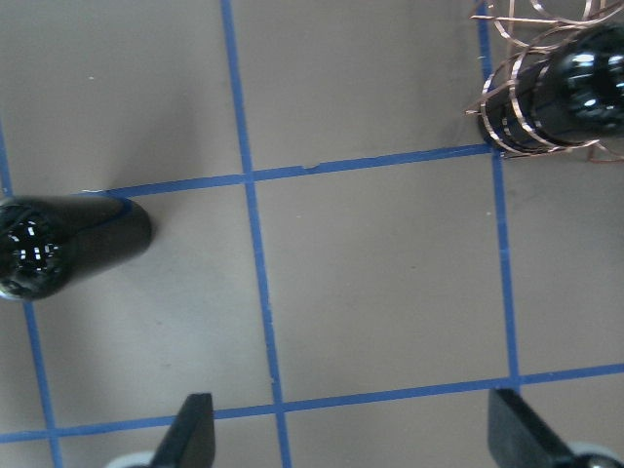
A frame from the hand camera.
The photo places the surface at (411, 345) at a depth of 46.1 cm.
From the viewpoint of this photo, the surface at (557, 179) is 44.5 cm away.
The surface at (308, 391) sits 46.6 cm from the camera.
